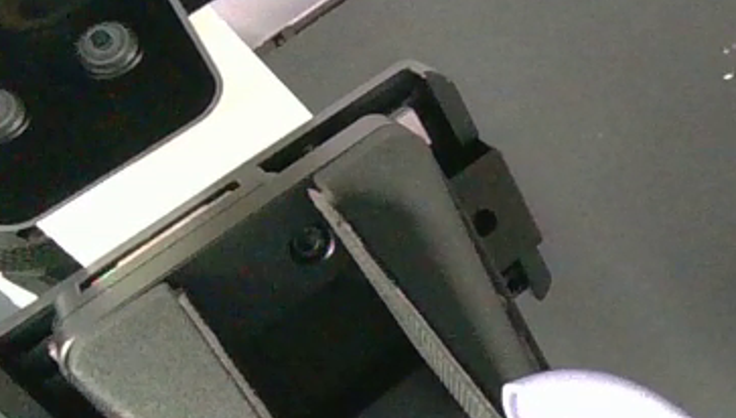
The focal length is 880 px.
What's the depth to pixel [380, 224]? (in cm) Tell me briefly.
Roughly 15.7 centimeters.
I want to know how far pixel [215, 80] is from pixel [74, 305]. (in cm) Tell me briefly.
Close to 4.7 centimeters.
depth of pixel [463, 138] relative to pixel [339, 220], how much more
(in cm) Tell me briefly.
About 2.6 centimeters.
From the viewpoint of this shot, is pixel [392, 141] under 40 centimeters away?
yes
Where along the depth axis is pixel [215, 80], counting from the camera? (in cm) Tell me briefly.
I'd say 14.9 centimeters.
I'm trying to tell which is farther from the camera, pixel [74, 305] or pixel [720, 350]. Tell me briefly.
Pixel [720, 350] lies farther out.
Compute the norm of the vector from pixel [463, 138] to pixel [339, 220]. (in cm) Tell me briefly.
It comes to 3.9 centimeters.
